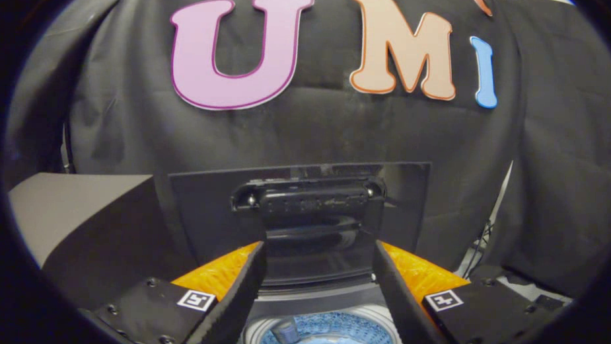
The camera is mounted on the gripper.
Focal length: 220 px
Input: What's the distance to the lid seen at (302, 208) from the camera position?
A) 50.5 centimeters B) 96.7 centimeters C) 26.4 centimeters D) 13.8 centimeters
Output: C) 26.4 centimeters
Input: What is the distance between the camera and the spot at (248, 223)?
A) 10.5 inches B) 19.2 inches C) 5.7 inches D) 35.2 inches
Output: A) 10.5 inches
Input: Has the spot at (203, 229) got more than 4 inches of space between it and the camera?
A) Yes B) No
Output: A) Yes
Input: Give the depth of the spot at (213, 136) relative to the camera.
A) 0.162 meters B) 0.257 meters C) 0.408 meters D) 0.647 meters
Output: C) 0.408 meters
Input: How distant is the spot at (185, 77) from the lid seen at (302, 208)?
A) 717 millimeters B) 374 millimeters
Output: B) 374 millimeters
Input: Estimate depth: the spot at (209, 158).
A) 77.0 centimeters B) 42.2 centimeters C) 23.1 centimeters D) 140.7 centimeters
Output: B) 42.2 centimeters
